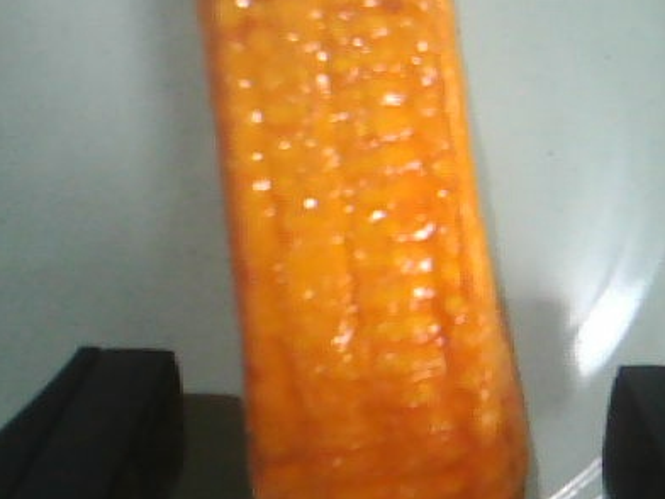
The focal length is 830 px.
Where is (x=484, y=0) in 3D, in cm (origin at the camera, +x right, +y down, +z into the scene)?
(2.7, -4.5, 14.6)

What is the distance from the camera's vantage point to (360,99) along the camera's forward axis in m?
0.108

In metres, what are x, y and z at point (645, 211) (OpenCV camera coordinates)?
(0.057, -0.007, 0.147)

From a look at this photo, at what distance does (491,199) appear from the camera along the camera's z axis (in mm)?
147

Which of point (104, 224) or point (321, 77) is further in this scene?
point (104, 224)

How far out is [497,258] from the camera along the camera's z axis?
14.7cm

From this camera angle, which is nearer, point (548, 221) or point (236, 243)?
point (236, 243)

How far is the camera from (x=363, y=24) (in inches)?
4.26

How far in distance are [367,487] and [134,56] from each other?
83 millimetres

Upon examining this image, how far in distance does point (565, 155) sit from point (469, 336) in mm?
53

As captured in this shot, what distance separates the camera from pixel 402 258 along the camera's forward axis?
0.108 meters

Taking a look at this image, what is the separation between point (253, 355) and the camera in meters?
0.110

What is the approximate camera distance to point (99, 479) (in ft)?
0.283

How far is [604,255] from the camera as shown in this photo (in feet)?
0.483

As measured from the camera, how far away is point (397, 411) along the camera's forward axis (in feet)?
0.351

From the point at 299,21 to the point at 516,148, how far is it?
2.16 inches

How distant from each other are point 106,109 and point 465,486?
8.6 centimetres

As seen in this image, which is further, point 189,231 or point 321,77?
point 189,231

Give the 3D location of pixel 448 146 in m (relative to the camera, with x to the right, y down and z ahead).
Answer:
(0.015, -0.014, 0.109)

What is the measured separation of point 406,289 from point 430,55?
3.1 centimetres
